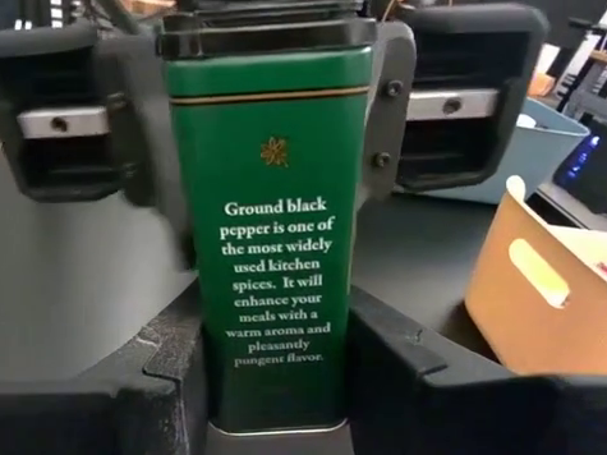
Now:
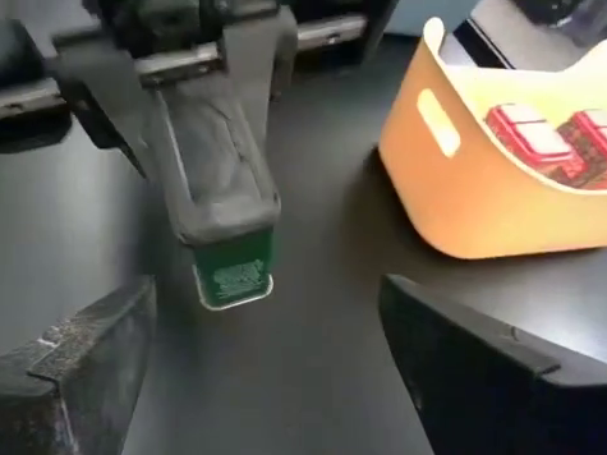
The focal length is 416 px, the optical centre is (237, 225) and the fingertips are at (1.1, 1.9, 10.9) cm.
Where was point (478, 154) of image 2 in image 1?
[595, 303]
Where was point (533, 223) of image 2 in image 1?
out of view
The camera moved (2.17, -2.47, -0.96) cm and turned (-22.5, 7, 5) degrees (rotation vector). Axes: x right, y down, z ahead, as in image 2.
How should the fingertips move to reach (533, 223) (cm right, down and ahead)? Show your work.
Same point in image 1: out of view, so can't triangulate
Depth by eye ~ 28.8 cm
Right of the camera ~ 20.8 cm
Down from the camera ~ -0.2 cm
From the fingertips = (right, down, depth) - fingertips = (20.8, -0.2, 28.8) - (1.1, 1.9, 10.9) = (19.7, -2.1, 17.9) cm
If I closed now, would that point be between the fingertips? no
